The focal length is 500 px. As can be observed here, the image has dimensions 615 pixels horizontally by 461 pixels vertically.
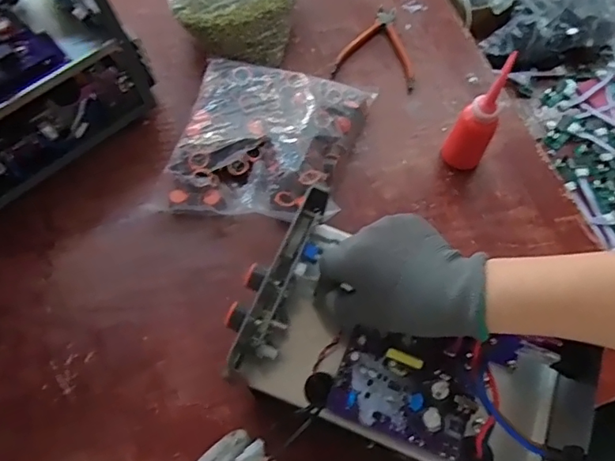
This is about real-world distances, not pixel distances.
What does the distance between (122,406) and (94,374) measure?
0.151 feet

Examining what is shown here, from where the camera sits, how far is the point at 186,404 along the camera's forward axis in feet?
1.626

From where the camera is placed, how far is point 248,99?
61.5 cm

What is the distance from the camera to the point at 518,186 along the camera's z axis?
60.1 cm

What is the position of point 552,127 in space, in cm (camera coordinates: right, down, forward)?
(36.1, -15.2, 74.2)

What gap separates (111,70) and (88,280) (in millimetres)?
254

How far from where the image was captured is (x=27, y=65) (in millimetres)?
500

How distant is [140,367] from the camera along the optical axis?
514 mm

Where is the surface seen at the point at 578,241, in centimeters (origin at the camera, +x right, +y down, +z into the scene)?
(31.1, 1.3, 57.9)

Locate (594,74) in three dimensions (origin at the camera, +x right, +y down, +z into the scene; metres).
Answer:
(0.451, -0.245, 0.790)

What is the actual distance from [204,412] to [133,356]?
9.5cm

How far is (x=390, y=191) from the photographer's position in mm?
605

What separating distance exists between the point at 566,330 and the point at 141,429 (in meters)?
0.389

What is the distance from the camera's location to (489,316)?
31.5 centimetres

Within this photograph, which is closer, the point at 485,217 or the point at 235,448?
the point at 235,448

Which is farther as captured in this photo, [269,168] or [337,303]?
[269,168]

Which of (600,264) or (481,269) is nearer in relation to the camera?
(600,264)

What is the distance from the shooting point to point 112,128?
62.9cm

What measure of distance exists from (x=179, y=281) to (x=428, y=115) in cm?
37.3

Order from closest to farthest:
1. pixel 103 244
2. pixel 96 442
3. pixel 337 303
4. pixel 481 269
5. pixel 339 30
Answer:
pixel 481 269
pixel 337 303
pixel 96 442
pixel 103 244
pixel 339 30

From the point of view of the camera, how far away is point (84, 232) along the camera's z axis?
22.75 inches

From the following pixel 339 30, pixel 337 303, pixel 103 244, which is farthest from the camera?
pixel 339 30

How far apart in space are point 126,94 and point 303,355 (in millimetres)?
402
